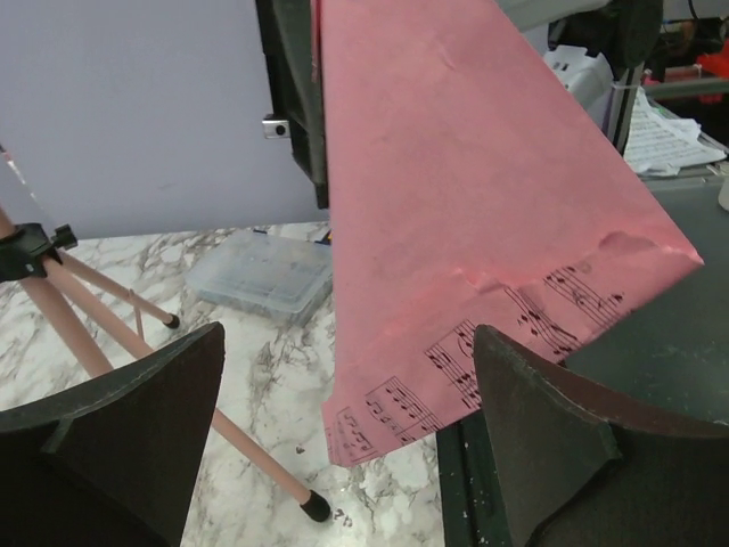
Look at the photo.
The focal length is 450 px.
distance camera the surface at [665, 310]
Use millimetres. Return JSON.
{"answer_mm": 550}
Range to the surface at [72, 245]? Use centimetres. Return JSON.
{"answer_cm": 34.3}
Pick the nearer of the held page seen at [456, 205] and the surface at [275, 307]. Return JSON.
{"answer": "held page seen at [456, 205]"}
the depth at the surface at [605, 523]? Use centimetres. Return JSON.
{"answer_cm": 6.8}
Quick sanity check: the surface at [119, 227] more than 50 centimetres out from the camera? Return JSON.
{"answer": true}
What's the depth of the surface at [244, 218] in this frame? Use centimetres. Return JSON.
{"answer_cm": 85.7}
